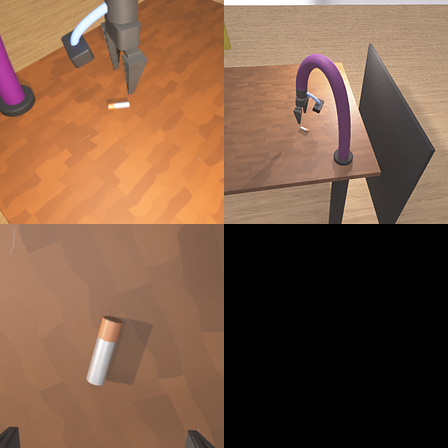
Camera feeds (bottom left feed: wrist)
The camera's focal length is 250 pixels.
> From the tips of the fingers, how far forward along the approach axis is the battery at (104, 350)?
7.1 cm forward.
